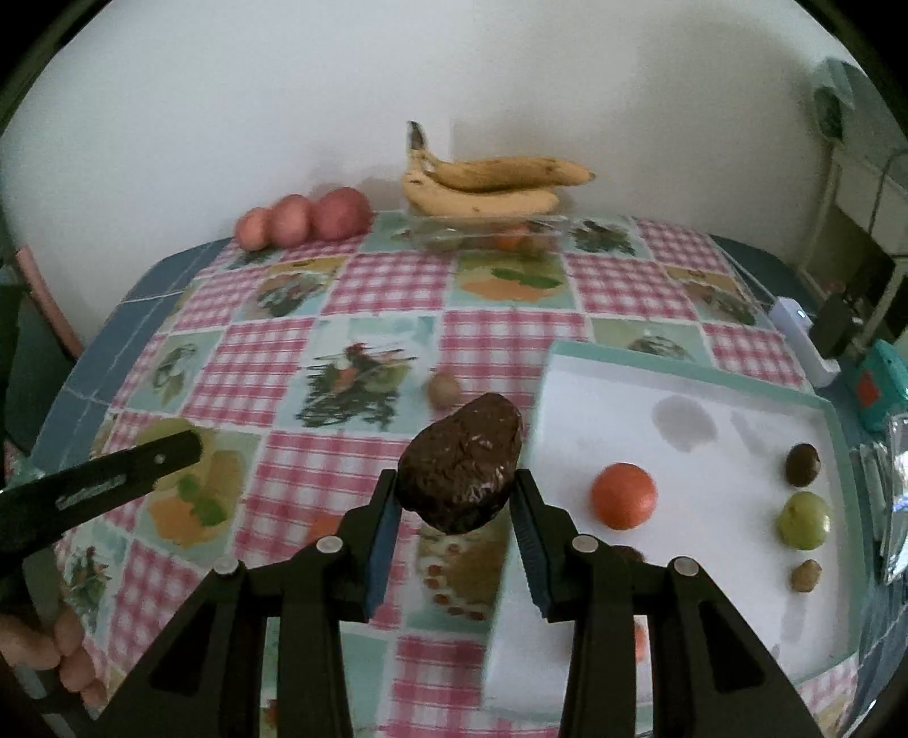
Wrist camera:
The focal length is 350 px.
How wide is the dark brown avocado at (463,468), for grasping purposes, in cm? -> 3.5
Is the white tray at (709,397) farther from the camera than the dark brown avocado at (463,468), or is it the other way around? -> white tray
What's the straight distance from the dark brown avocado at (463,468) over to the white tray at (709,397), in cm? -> 23.8
